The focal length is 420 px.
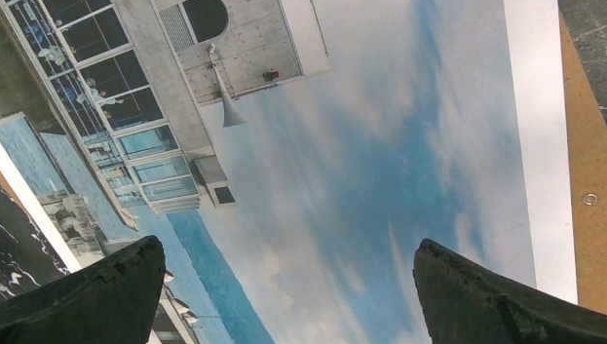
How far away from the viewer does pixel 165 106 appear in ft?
0.644

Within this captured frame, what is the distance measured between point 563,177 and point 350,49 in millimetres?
91

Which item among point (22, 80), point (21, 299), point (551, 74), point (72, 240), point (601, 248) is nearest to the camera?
point (21, 299)

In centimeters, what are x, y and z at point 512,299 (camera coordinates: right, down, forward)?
(4.4, 2.7, 8.8)

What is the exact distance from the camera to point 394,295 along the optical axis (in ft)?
0.671

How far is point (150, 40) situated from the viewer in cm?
18.3

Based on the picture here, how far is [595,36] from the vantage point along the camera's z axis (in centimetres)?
13.5

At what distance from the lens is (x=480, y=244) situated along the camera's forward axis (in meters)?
0.177

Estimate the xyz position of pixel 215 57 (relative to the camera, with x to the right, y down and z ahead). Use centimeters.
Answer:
(-3.6, -4.7, 17.7)

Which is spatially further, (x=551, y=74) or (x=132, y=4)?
(x=132, y=4)

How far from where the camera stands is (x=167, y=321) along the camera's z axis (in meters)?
0.277

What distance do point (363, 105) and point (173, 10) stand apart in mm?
86

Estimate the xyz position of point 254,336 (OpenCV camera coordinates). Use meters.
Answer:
(-0.030, 0.102, 0.255)

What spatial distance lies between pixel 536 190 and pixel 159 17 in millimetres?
165

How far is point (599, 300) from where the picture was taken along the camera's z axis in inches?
6.75

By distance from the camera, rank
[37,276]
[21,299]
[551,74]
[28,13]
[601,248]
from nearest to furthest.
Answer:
[21,299] < [551,74] < [601,248] < [28,13] < [37,276]

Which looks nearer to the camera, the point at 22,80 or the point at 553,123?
the point at 553,123

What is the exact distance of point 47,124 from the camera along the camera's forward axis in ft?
0.740

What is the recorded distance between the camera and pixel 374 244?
0.637 feet

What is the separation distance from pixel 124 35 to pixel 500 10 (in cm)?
15.0

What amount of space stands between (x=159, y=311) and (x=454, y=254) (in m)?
0.219

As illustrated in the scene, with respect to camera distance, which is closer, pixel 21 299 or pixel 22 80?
pixel 21 299

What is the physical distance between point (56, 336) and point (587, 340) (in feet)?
0.304
